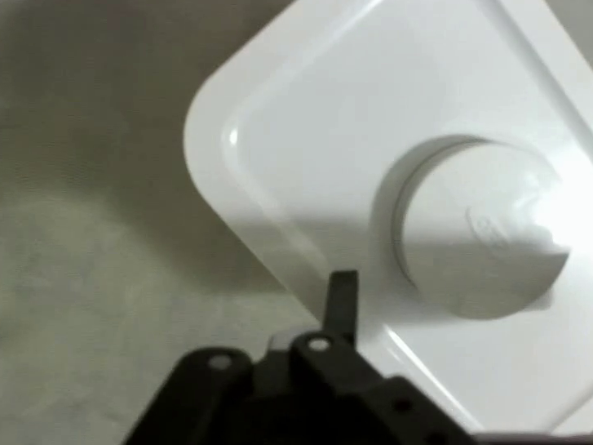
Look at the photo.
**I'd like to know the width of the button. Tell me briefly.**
The width of the button is 0.043 m.

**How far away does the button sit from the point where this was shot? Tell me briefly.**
In camera coordinates, the button has a depth of 0.163 m.

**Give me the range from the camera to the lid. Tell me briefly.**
The depth of the lid is 0.161 m.

